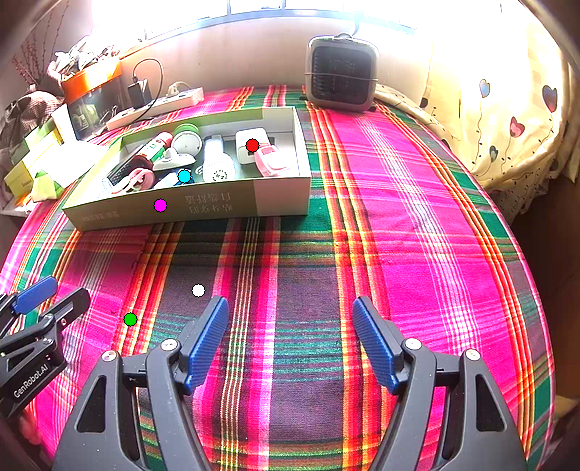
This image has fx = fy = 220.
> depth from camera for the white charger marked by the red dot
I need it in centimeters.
19.3 cm
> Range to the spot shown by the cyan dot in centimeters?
17.4 cm
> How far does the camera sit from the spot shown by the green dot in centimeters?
11.3 cm
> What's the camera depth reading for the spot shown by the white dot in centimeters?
12.9 cm
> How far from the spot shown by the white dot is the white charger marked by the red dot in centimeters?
13.9 cm
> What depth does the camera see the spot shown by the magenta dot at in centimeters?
14.6 cm
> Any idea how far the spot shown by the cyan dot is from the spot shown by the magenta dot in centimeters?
4.1 cm
